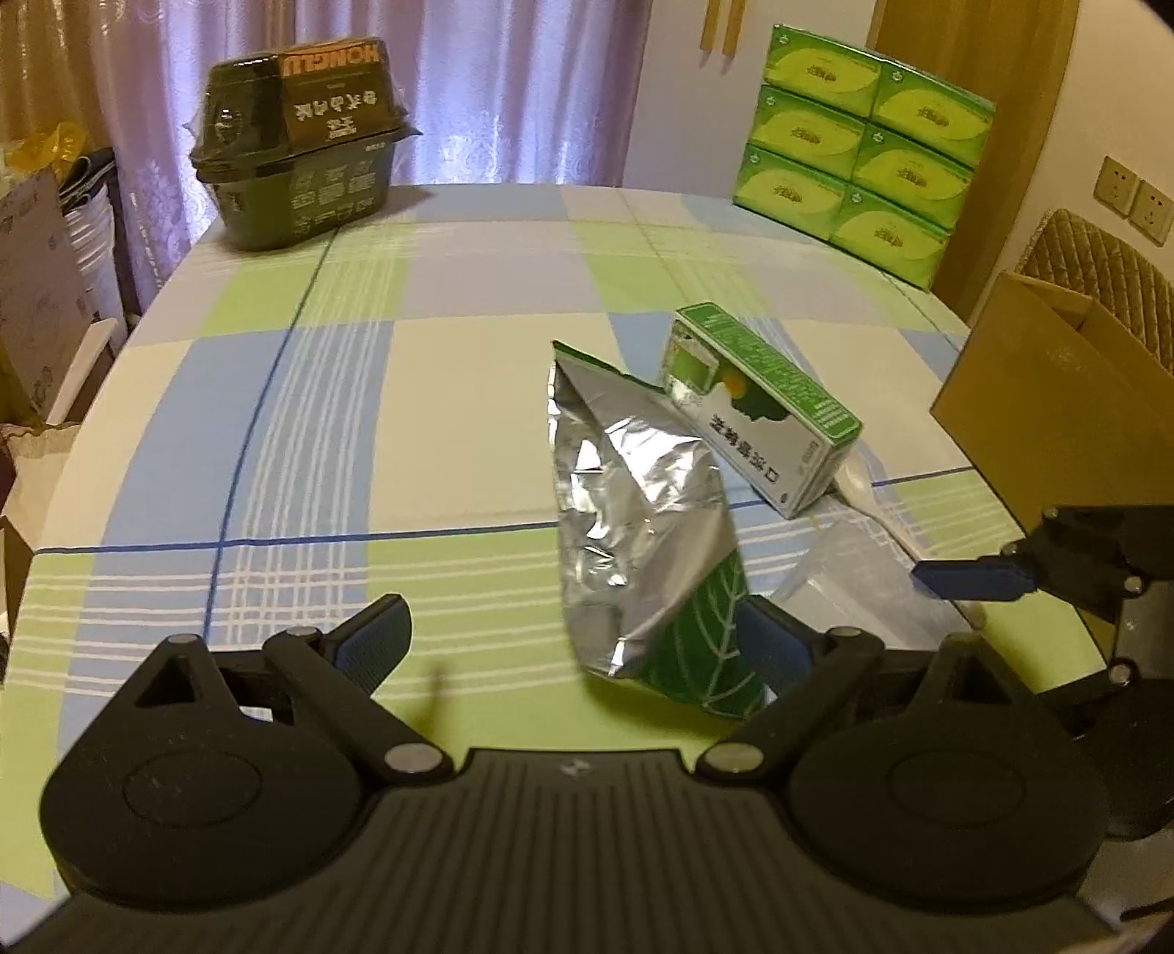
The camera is 19.3 centimeters above the work surface.
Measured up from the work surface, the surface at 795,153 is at 9.3 centimeters.
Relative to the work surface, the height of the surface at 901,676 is 11.9 centimeters.
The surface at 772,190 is 3.9 centimeters above the work surface.
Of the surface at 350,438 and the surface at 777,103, the surface at 777,103 is higher.
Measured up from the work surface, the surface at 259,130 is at 11.4 centimeters.
